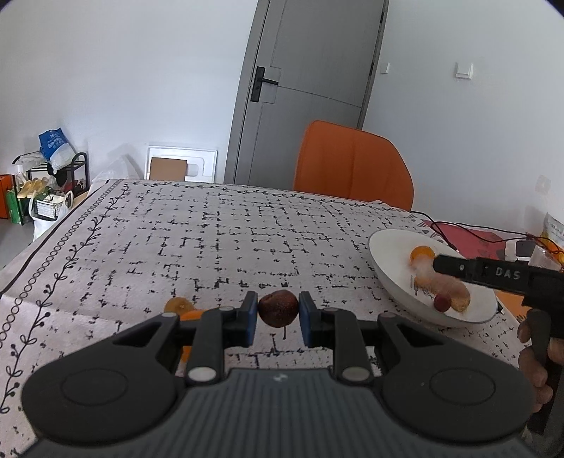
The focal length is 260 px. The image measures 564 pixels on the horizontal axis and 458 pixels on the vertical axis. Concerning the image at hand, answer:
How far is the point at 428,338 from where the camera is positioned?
0.074 metres

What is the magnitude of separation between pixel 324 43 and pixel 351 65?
0.241 meters

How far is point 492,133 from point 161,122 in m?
1.768

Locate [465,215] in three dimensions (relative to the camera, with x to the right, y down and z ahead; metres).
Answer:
(0.774, -0.085, 0.898)

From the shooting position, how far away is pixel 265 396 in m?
0.052

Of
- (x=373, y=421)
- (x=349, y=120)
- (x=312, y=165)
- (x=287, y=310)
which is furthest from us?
(x=349, y=120)

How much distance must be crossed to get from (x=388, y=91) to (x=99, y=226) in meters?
1.695

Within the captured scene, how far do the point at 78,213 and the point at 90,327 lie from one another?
230mm

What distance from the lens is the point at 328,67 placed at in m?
1.443

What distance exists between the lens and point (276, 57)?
135.9 centimetres

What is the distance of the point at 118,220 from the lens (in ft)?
1.041

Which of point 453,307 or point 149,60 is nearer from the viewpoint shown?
point 453,307

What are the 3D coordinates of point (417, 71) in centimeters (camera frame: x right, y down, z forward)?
(76.7, -91.8, 110.6)

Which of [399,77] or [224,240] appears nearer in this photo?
[224,240]

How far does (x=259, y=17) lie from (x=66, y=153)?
1495 mm

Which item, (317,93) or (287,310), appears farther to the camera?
(317,93)

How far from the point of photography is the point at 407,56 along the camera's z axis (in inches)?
45.50

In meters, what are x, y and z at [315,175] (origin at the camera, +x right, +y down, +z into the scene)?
(0.102, -0.171, 0.737)

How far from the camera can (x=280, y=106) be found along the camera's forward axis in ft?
5.025

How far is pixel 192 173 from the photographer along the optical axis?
1611mm

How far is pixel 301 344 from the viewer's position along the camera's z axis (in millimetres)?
211

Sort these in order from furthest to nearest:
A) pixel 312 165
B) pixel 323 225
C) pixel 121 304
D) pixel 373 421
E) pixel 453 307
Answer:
pixel 312 165 → pixel 323 225 → pixel 453 307 → pixel 121 304 → pixel 373 421

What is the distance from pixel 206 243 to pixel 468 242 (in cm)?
62.4
